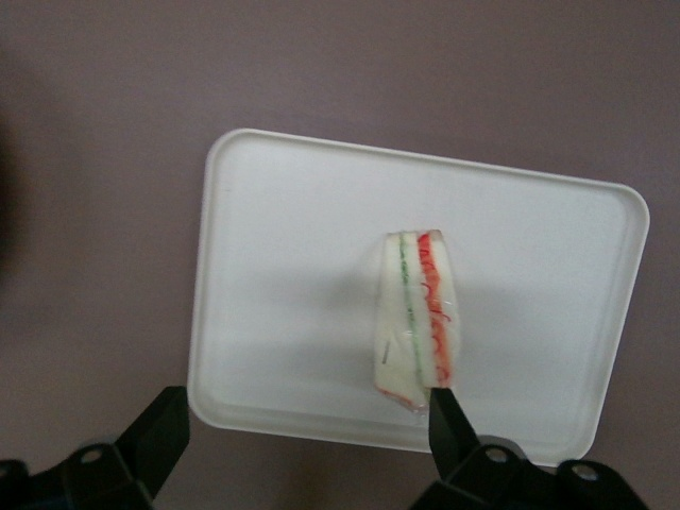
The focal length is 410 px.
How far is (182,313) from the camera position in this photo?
36.2 cm

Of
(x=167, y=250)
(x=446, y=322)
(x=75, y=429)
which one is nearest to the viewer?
(x=446, y=322)

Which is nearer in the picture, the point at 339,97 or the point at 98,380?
the point at 339,97

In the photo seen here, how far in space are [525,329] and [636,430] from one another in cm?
15.2

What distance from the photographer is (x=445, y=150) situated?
344 millimetres

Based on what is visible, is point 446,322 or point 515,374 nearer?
point 446,322

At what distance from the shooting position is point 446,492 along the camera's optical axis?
84 millimetres

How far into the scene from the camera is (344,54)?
0.331 m

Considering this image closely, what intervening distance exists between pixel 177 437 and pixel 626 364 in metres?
0.397

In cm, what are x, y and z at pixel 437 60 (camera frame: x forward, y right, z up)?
(33.3, 7.7, 16.3)

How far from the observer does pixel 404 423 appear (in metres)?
0.381

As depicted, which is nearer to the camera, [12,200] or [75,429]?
[12,200]

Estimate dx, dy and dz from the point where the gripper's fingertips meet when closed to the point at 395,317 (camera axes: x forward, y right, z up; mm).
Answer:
(168, 55, 7)

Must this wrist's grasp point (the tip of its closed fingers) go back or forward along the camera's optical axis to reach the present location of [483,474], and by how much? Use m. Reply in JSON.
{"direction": "back", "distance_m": 0.068}

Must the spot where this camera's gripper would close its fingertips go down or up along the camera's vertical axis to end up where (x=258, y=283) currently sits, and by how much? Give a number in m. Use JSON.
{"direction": "up", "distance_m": 0.033}

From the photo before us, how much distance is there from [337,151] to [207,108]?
11.1cm

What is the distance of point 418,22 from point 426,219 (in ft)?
0.517

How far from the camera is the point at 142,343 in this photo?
36.5 centimetres

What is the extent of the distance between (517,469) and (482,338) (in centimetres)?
28.3

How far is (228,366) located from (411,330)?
6.57 inches

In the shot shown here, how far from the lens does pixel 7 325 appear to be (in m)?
0.360

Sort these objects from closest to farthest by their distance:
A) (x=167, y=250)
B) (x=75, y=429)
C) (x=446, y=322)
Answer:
1. (x=446, y=322)
2. (x=167, y=250)
3. (x=75, y=429)

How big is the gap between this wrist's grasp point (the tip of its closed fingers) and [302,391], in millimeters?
222

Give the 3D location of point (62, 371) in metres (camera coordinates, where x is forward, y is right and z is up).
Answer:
(0.367, -0.252, -0.099)

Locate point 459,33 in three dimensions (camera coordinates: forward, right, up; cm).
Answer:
(33.0, 9.4, 18.3)

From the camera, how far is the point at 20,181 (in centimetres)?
34.1

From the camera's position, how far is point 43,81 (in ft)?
1.082
